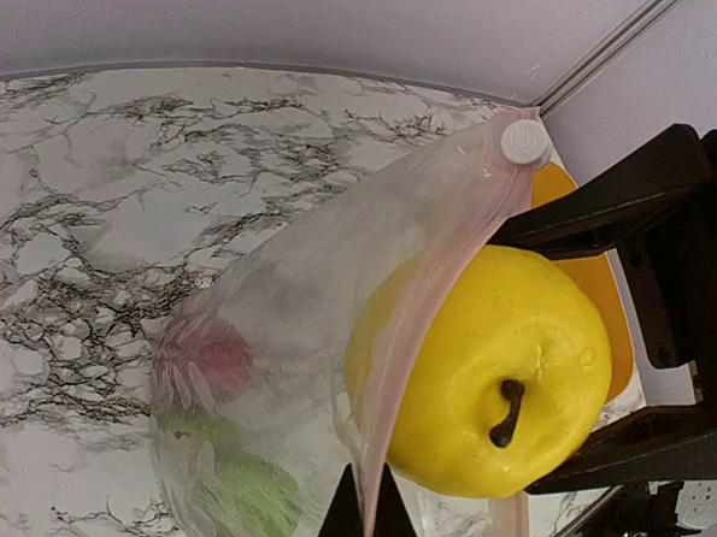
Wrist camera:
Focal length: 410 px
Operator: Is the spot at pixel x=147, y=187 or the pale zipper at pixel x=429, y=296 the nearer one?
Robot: the pale zipper at pixel x=429, y=296
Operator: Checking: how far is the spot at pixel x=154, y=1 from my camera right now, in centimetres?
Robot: about 36.5 cm
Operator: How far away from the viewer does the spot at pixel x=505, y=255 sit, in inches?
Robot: about 3.7 in
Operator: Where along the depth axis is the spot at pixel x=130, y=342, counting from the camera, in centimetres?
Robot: about 32.2 cm
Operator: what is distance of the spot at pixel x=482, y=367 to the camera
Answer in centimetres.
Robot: about 8.4 cm
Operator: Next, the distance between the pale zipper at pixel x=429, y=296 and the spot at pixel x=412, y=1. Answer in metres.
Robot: about 0.539 m
